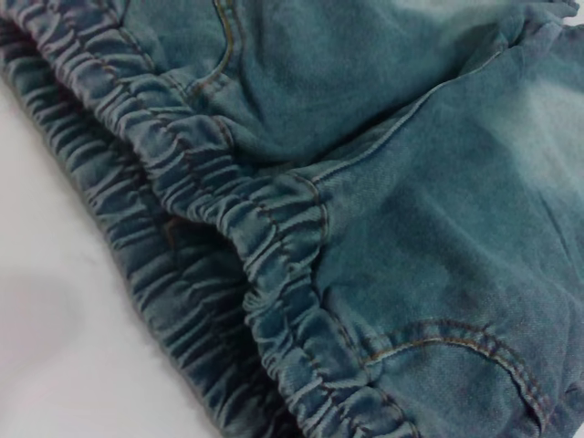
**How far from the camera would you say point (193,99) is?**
21.8 centimeters.

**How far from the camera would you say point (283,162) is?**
22.6 centimeters.

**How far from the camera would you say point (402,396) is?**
20.1 centimeters.

